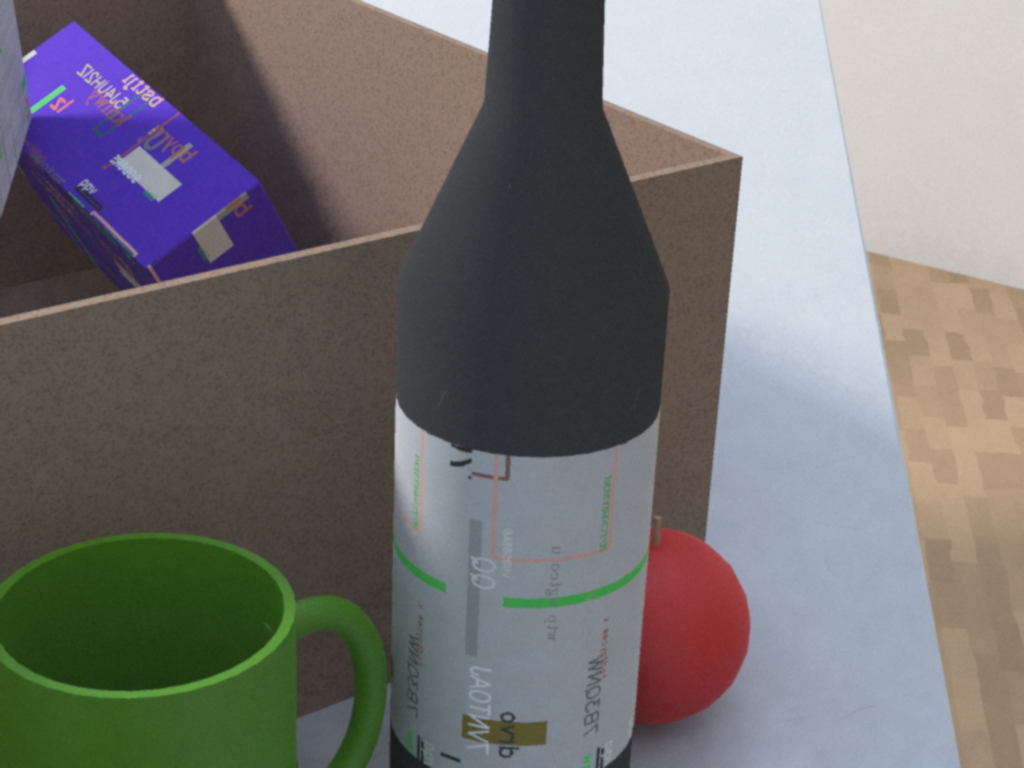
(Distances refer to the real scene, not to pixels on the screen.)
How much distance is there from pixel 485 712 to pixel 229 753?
0.089 m

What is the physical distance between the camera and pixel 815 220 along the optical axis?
1133 millimetres

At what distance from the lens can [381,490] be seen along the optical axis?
652mm

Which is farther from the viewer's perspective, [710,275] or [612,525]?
[710,275]

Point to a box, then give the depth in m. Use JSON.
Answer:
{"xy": [136, 172], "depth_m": 0.824}

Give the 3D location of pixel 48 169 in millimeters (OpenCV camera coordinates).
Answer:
(-201, -93, 842)

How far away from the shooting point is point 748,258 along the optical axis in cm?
107.4

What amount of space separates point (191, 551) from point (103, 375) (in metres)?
0.059

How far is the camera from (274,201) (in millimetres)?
974

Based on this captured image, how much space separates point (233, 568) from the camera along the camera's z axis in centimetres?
55.1

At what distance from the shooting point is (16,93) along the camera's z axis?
2.716ft

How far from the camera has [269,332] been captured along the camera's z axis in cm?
59.9

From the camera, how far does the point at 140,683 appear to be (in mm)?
573

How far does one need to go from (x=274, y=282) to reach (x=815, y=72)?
89.2cm

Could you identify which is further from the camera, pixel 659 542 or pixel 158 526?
pixel 659 542

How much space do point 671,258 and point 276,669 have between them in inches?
9.97

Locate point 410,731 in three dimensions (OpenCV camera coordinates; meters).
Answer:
(-0.030, 0.104, 0.583)

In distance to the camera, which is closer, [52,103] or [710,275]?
[710,275]
